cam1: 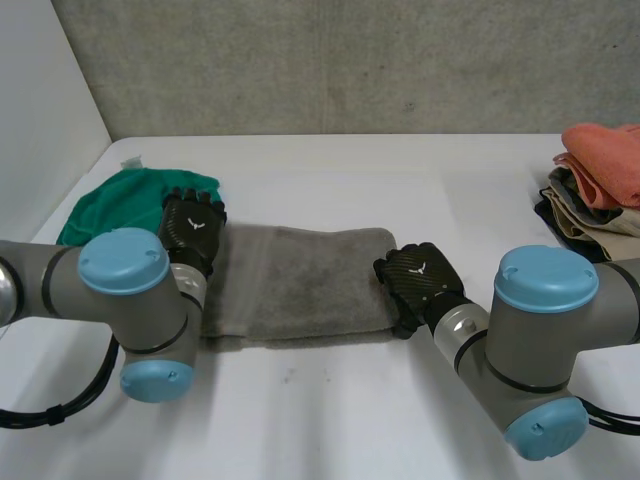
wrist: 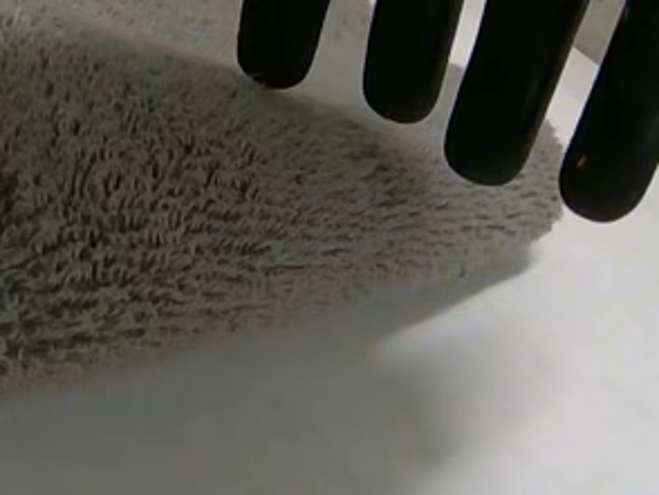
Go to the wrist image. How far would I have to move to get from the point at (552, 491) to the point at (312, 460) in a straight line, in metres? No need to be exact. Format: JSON {"estimate_m": 0.06}
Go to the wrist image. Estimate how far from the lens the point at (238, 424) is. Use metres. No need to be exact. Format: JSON {"estimate_m": 0.16}
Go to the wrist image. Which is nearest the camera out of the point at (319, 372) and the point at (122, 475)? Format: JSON {"estimate": "point at (122, 475)"}
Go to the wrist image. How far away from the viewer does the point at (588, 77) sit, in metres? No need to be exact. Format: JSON {"estimate_m": 0.60}
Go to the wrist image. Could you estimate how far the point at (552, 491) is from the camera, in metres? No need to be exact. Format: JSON {"estimate_m": 0.19}
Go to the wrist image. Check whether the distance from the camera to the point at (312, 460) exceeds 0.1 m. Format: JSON {"estimate": true}
